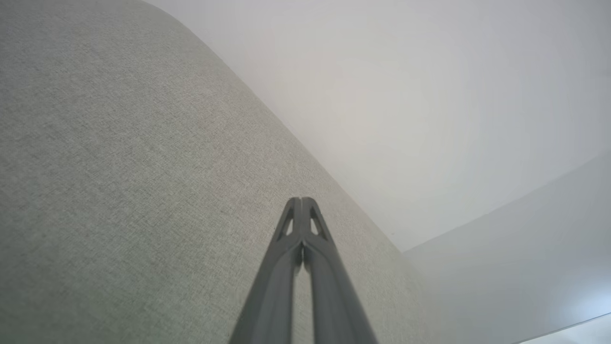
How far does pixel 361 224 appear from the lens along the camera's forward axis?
0.460 metres

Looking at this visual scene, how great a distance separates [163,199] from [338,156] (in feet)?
1.904

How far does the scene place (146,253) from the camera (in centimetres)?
16.4

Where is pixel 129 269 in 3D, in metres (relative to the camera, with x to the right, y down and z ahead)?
(-0.116, 0.069, 0.152)

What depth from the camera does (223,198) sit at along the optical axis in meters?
0.239

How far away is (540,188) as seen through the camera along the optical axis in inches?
27.54

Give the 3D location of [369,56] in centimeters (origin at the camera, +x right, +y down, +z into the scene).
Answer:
(16.3, -27.1, 58.2)

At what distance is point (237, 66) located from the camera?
0.631 m

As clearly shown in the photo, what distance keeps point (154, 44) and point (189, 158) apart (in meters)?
0.209

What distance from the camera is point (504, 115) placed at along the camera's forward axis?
601mm

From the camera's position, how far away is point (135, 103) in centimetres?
23.2

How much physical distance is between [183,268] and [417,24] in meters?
0.647

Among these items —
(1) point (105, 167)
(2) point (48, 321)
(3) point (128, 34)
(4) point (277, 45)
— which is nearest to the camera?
(2) point (48, 321)

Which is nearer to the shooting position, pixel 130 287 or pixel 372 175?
pixel 130 287

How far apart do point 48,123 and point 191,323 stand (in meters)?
0.179

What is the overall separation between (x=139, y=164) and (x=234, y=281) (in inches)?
5.03

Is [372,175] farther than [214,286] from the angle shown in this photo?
Yes

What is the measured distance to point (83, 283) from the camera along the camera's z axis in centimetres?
13.2

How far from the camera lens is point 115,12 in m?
0.311

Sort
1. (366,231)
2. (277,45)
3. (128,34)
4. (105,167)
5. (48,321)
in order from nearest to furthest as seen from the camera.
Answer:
(48,321) → (105,167) → (128,34) → (366,231) → (277,45)

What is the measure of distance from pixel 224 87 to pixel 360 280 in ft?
1.194

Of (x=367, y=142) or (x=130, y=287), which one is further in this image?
(x=367, y=142)

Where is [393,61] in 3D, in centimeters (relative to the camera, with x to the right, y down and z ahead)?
(22.2, -25.8, 58.1)
